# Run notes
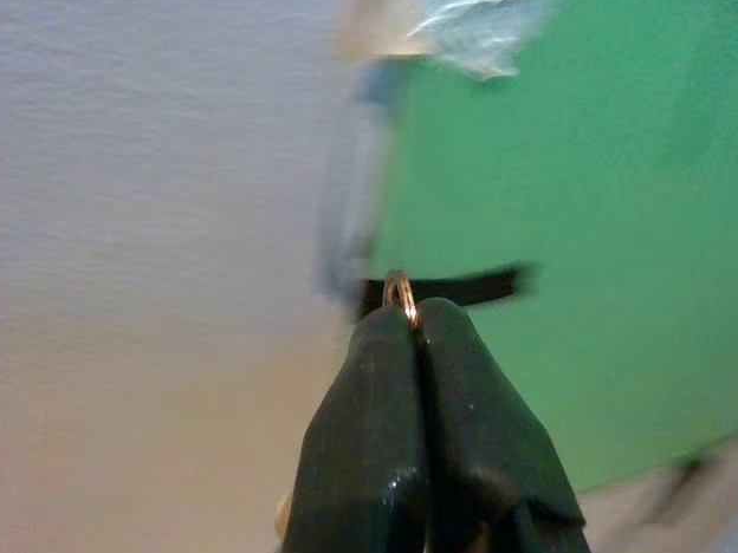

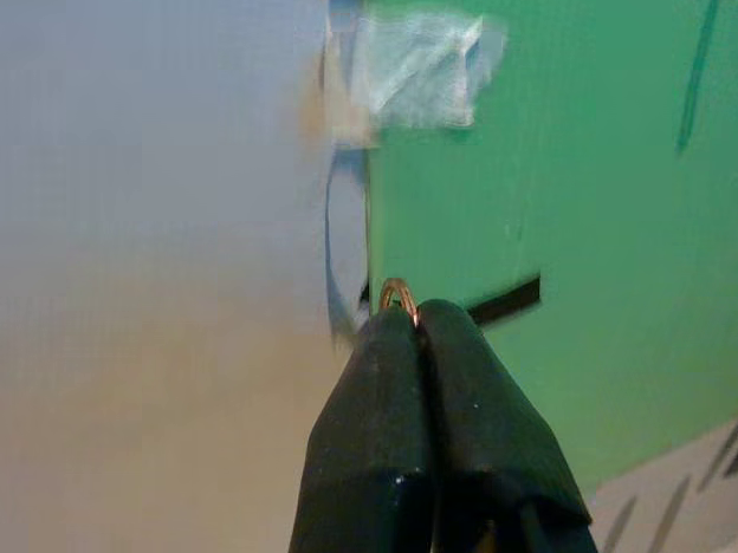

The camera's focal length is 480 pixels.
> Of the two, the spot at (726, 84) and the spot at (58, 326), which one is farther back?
spot at (726, 84)
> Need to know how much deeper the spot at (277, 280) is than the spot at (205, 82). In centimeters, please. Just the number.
3.5
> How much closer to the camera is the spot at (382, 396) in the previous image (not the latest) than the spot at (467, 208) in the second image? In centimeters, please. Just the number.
9.1
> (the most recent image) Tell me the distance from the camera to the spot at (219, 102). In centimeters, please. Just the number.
11.1
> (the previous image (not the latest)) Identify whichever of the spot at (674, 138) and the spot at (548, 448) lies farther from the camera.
spot at (674, 138)
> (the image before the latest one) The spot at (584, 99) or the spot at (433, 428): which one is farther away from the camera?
spot at (584, 99)
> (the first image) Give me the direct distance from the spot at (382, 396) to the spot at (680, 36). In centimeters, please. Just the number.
15.9
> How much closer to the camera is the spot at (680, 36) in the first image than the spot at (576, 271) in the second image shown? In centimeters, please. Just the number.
4.3
